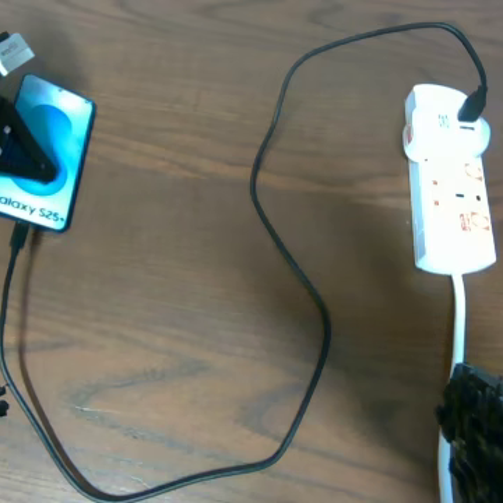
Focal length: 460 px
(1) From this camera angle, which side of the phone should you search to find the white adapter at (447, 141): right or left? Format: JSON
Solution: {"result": "right"}
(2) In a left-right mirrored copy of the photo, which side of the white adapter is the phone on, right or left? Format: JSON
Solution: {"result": "right"}
